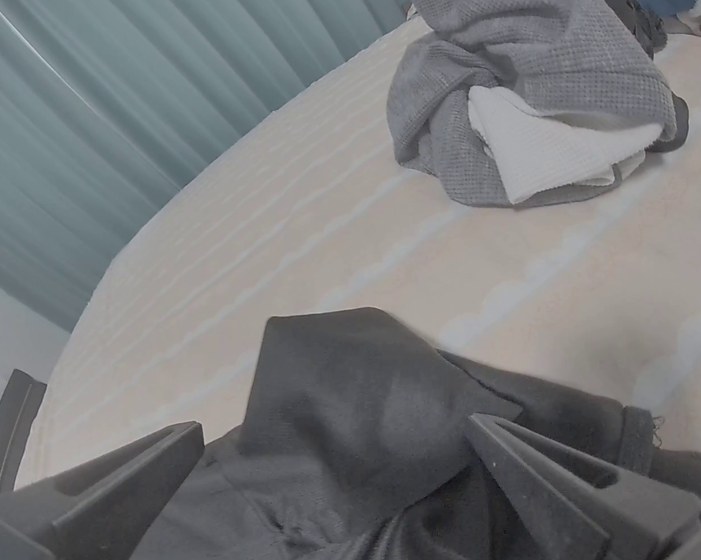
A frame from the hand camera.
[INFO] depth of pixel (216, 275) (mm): 332
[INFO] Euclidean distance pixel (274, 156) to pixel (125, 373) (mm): 435
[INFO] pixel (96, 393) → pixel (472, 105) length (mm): 599
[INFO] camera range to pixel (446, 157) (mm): 194
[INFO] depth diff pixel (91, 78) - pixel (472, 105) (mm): 625
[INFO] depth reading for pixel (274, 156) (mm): 502
